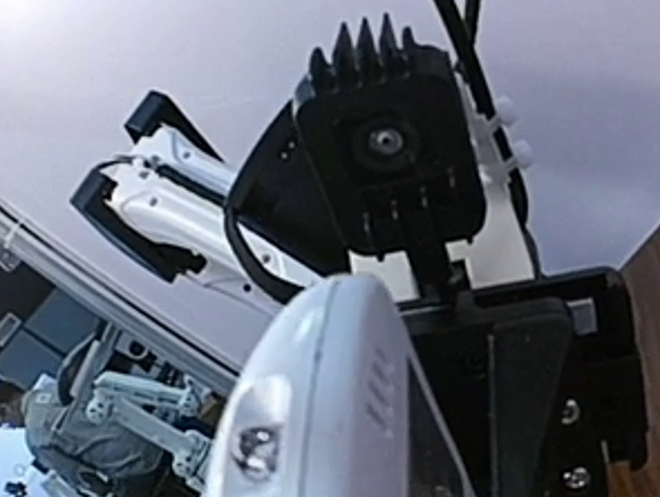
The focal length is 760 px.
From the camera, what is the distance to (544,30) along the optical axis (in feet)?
2.22

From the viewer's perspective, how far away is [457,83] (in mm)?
153

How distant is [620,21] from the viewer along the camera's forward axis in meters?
0.66

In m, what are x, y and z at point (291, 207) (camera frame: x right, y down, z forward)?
(-0.014, -0.015, 0.271)

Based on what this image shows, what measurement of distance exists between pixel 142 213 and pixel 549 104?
0.43 metres

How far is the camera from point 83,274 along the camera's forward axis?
0.84 m

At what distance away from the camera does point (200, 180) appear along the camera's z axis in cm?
43.0

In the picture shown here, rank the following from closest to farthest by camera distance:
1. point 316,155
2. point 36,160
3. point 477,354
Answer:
point 316,155
point 477,354
point 36,160

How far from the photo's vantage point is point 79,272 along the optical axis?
835 mm

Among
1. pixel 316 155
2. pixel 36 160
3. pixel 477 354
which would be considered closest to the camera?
pixel 316 155

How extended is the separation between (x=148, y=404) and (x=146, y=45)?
89.0 cm

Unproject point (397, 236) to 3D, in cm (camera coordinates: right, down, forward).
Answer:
(1.6, -0.3, 18.1)

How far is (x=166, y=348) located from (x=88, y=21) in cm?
36.9

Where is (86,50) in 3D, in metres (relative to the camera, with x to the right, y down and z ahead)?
(-0.256, -0.199, 0.743)

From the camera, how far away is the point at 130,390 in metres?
1.44

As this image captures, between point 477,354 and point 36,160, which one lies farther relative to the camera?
point 36,160

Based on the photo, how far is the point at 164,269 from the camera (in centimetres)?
52.9

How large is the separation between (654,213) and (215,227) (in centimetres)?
50.9

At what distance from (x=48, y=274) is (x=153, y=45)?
29.3 cm

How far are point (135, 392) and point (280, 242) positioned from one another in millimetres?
1253

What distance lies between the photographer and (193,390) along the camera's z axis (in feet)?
4.69

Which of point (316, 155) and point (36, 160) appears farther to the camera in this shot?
point (36, 160)
